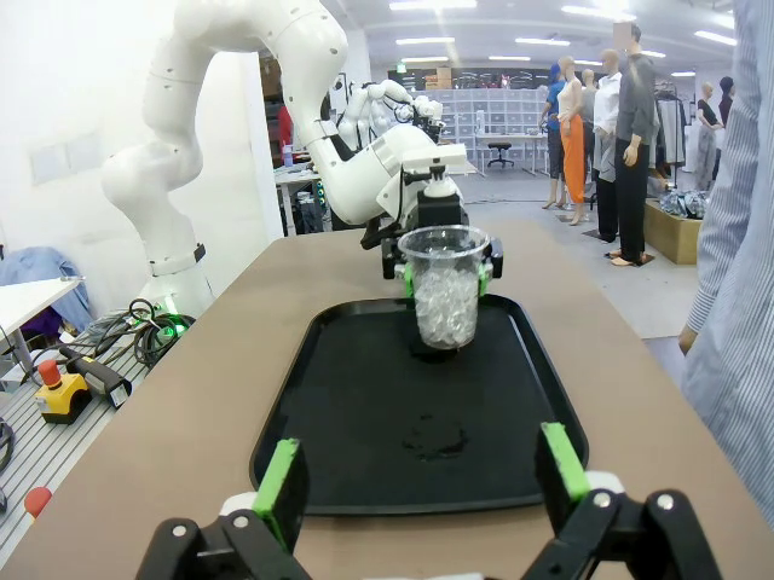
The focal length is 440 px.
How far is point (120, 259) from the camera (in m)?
2.073
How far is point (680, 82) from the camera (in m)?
5.068
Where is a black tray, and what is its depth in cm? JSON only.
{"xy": [406, 429], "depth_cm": 35.0}
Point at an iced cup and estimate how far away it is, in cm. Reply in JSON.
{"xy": [452, 272], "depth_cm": 39.4}
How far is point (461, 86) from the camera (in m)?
5.263
